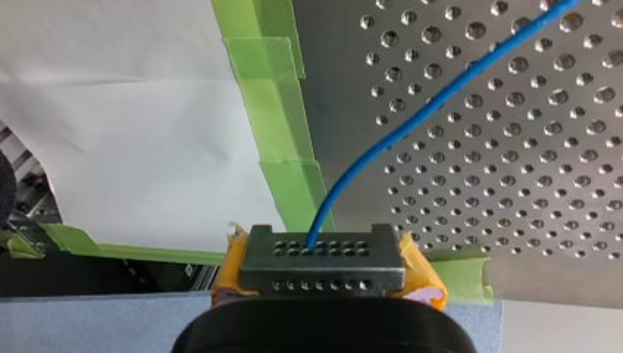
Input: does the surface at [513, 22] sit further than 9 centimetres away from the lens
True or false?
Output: true
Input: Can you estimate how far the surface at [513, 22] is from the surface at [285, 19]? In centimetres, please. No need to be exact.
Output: roughly 11 centimetres
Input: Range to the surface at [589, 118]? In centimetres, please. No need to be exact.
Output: roughly 23 centimetres
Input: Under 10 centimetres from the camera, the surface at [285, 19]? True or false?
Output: false
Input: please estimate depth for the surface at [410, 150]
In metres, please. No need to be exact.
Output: roughly 0.27 metres
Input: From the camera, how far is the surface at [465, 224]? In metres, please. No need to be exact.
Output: roughly 0.31 metres
